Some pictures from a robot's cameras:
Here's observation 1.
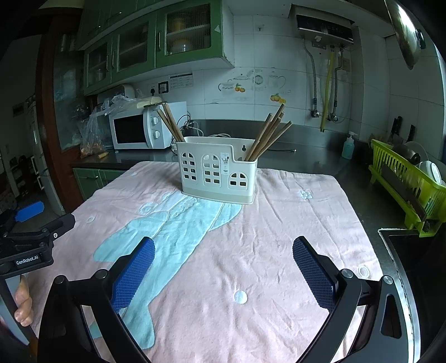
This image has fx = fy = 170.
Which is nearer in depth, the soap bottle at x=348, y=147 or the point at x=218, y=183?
the point at x=218, y=183
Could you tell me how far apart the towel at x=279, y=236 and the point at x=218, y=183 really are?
around 18.5 centimeters
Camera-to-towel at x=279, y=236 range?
around 31.3 centimeters
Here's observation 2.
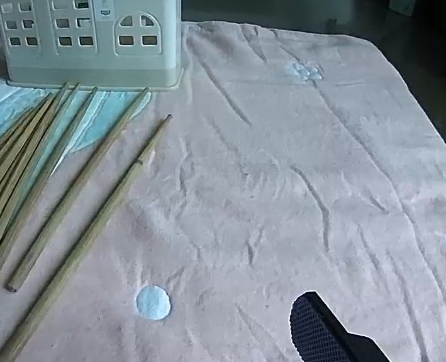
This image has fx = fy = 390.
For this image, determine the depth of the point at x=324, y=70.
around 45.2 centimeters
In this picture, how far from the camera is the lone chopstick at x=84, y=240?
around 22.3 centimeters
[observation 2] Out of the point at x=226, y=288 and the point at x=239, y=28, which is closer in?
the point at x=226, y=288
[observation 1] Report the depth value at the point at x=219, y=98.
around 101.1 centimeters
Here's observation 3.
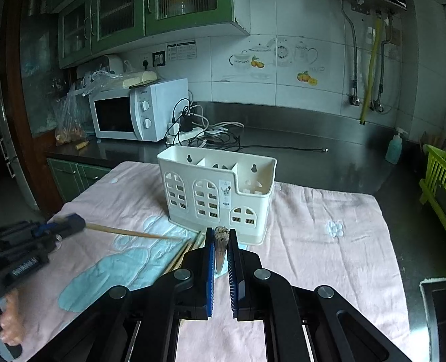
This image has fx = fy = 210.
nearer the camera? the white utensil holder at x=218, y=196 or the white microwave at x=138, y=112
the white utensil holder
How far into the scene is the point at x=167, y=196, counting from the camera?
around 37.9 centimeters
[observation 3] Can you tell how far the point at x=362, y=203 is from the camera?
around 43.4 centimeters
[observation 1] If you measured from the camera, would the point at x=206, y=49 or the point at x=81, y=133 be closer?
the point at x=206, y=49
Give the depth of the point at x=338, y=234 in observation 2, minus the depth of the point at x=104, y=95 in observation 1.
-71.2 centimeters
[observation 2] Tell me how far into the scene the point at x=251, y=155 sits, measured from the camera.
around 31.0 centimeters
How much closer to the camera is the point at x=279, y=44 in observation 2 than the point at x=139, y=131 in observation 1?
35.3 centimeters
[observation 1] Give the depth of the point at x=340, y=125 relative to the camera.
around 86.9 centimeters
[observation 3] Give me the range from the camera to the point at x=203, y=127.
around 93.9 centimeters
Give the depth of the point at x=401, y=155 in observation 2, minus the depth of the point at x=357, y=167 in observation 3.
-31.7 centimeters
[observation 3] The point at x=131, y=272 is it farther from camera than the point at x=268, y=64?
no
